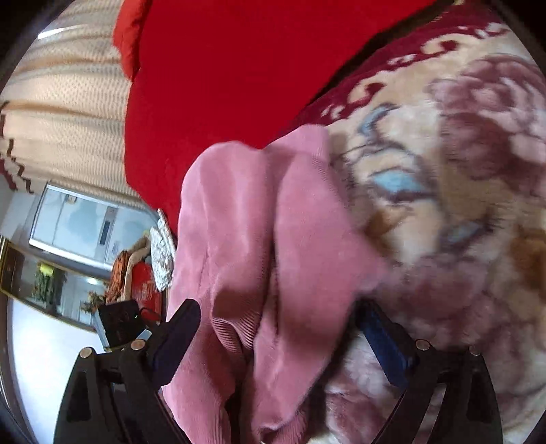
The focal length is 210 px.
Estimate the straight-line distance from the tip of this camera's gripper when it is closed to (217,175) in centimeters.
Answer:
10.0

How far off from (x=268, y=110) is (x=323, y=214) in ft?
0.98

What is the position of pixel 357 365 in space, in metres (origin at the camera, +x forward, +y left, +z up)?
(0.101, -0.047, -0.073)

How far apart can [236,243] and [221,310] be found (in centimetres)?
4.2

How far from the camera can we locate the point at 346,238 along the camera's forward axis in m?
0.10

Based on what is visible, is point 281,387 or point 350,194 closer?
point 281,387

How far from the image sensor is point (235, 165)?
0.14 m

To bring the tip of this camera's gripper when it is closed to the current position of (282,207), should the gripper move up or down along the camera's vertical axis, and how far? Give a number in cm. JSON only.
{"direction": "up", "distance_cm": 5.6}

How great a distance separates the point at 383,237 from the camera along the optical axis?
115 millimetres

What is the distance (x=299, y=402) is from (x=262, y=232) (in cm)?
10.2

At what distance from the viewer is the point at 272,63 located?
24.3cm

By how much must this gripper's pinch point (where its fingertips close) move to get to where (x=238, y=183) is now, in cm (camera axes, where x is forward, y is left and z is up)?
(0.9, 2.8, 7.5)

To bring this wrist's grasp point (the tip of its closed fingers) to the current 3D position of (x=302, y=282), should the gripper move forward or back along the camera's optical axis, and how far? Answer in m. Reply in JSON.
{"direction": "back", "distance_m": 0.024}

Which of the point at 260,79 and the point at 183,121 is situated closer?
the point at 260,79

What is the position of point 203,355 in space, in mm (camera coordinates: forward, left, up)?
(110, 46, -71)

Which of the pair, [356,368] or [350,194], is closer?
[356,368]

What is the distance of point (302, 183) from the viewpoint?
119 millimetres

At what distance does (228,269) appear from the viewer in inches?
4.85

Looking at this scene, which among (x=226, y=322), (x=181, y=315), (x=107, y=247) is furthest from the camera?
(x=107, y=247)

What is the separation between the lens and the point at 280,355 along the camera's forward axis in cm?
10.2

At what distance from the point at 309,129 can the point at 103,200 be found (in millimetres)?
1616

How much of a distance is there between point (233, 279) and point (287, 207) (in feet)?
0.17

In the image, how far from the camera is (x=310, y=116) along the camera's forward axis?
0.24 m

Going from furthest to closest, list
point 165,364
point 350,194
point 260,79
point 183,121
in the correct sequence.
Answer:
point 183,121 > point 260,79 > point 350,194 > point 165,364

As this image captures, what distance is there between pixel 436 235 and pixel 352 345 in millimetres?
79

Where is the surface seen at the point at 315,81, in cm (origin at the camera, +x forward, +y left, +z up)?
(23.5, -5.6, 23.1)

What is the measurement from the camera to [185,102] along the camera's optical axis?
387mm
